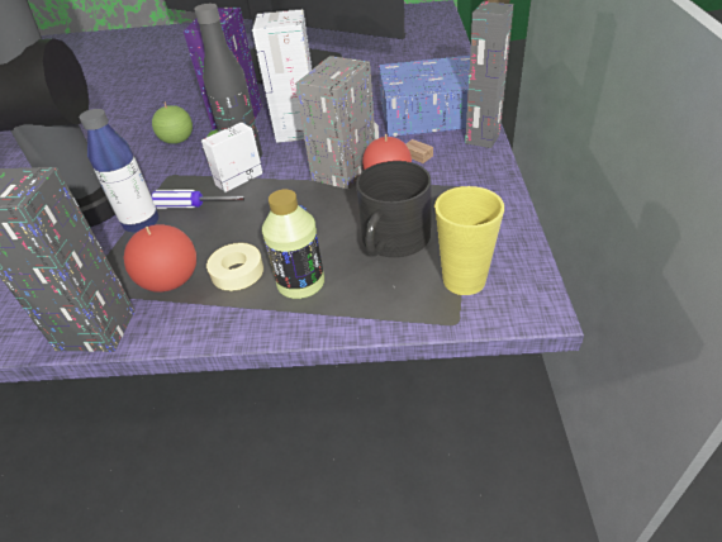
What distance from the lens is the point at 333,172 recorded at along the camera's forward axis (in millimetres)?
798

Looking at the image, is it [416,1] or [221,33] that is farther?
[416,1]

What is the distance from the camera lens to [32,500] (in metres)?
1.301

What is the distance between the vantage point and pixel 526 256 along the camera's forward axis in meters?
0.672

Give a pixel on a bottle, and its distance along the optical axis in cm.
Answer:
(293,246), 59.6 cm

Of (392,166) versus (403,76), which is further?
(403,76)

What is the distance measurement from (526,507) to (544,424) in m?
0.218

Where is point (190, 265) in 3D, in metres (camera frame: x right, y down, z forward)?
(-0.205, -0.007, 0.656)

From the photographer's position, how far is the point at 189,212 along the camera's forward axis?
797 millimetres

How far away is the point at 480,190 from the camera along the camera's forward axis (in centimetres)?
59.6

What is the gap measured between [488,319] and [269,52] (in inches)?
20.48

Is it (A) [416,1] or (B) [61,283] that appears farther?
(A) [416,1]

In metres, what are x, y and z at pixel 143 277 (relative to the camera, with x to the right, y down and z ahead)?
(-0.251, 0.008, 0.633)

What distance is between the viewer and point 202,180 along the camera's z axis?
85.6 centimetres

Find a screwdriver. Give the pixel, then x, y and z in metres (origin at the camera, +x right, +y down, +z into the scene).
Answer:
(186, 199), at (-0.251, -0.103, 0.788)

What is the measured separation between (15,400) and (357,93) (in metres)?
1.371

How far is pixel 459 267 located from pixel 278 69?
0.454 m

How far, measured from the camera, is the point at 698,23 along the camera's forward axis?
2.225 ft

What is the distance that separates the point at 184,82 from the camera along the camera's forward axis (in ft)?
3.721
